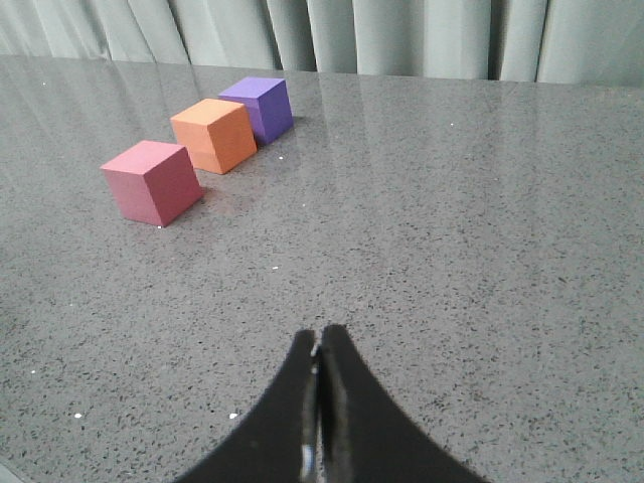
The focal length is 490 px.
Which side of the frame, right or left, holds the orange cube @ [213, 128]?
Left.
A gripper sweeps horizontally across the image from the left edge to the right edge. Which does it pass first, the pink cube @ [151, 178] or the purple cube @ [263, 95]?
The pink cube.
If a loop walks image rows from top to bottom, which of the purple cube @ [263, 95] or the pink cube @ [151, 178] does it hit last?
The pink cube.
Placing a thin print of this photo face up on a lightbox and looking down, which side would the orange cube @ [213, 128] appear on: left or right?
Left.
